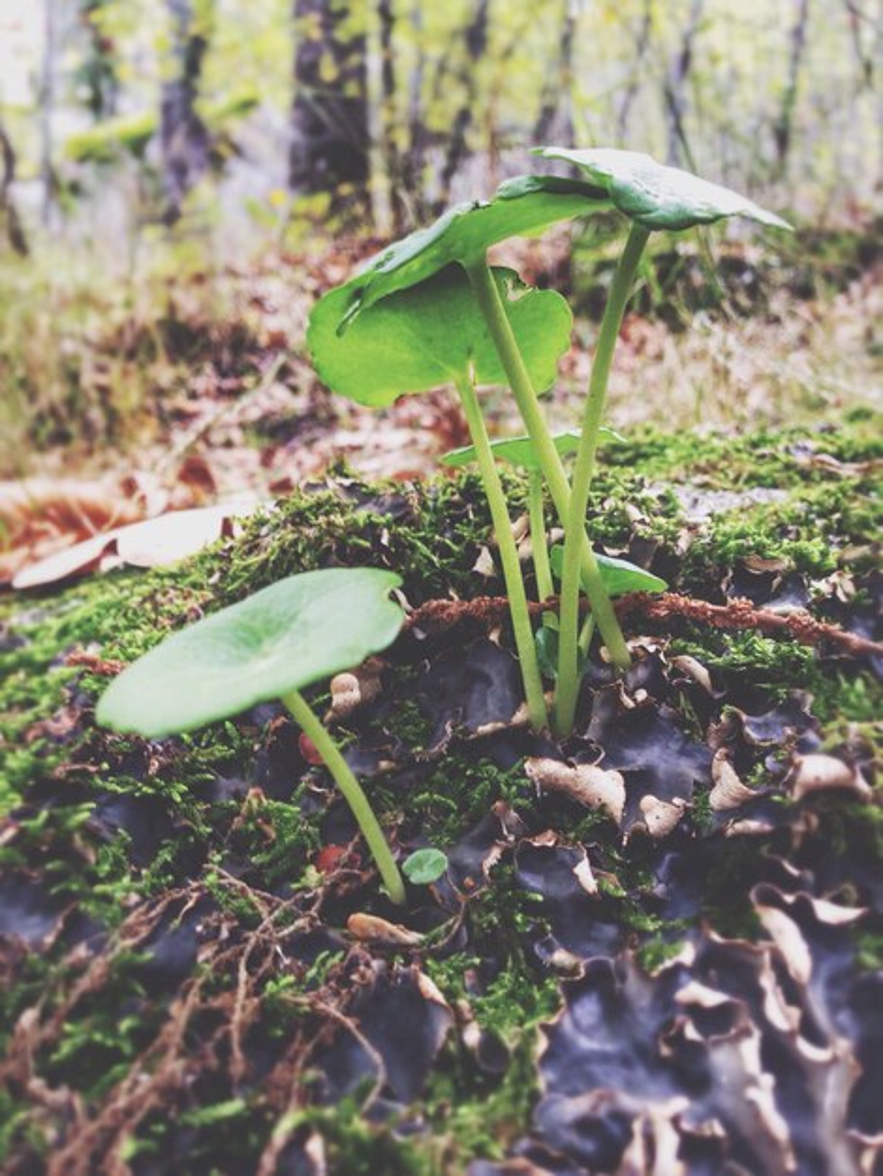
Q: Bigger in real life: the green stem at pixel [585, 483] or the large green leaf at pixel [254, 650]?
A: green stem
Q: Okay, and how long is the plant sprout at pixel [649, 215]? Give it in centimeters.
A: 6.5
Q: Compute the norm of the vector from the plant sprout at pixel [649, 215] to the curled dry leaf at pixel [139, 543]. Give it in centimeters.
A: 14.8
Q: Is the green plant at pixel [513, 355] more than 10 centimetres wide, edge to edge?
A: no
